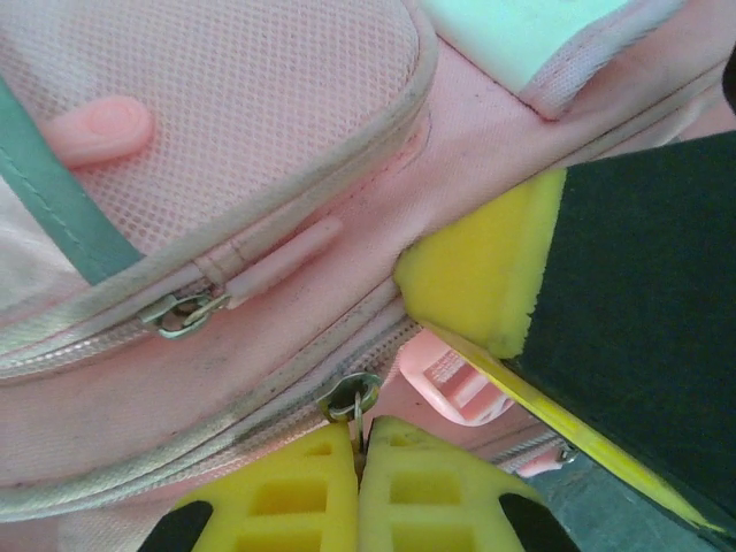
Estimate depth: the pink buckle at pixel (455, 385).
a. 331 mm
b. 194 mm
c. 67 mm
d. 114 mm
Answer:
d. 114 mm
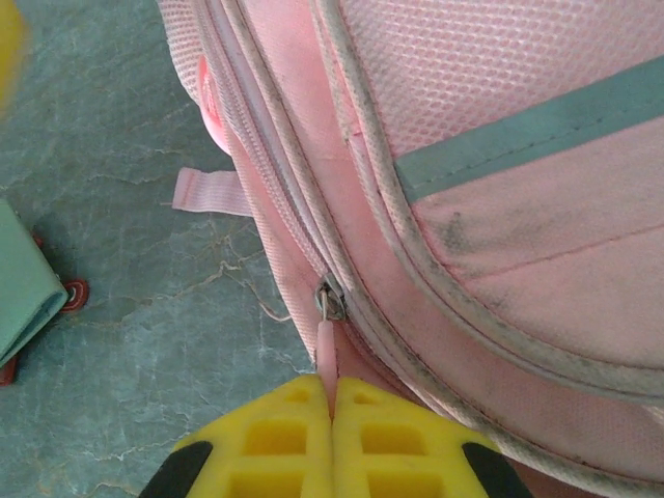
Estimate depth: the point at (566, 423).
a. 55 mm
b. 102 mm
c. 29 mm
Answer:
b. 102 mm
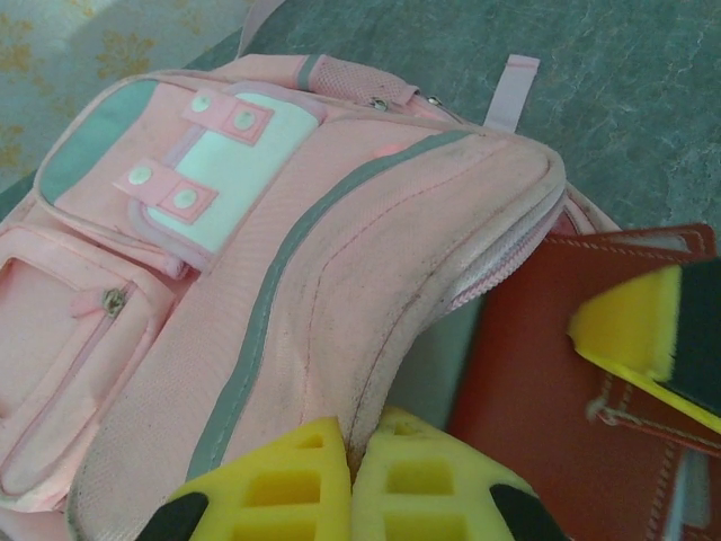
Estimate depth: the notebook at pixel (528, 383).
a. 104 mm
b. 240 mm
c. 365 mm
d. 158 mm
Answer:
d. 158 mm
